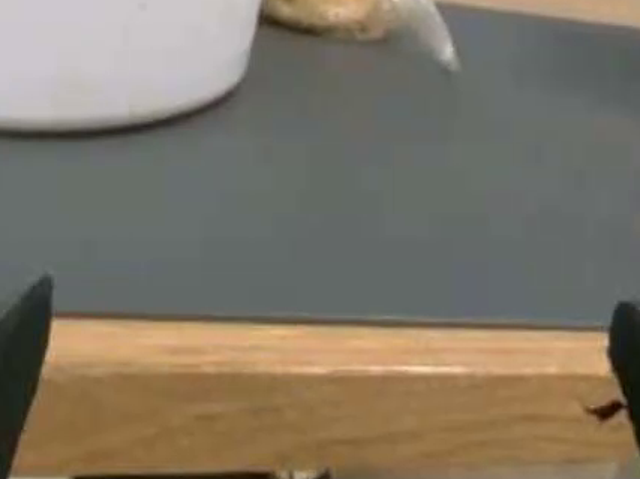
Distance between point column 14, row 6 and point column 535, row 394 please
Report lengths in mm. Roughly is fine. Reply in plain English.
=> As the crow flies, point column 14, row 6 to point column 535, row 394 is 181 millimeters.
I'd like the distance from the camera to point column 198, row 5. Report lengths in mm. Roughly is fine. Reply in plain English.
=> Point column 198, row 5 appears at a camera distance of 270 millimeters.
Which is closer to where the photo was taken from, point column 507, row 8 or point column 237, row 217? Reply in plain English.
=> The nearer to the camera, of point column 507, row 8 and point column 237, row 217, is point column 237, row 217.
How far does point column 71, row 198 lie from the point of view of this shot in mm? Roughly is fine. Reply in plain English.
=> The distance from the camera to point column 71, row 198 is 225 millimeters.
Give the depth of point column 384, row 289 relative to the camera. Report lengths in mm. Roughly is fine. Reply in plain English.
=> From the viewpoint of this photo, point column 384, row 289 is 217 millimeters away.
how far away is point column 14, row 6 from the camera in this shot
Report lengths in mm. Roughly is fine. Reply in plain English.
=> The depth at point column 14, row 6 is 231 millimeters.
